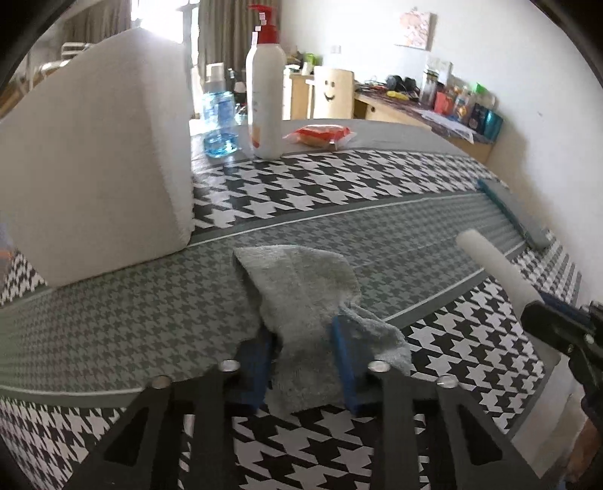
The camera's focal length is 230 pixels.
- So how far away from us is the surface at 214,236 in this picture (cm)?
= 17.5
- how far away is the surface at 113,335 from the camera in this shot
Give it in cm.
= 11.3
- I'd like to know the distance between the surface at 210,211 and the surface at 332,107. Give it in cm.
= 105.6
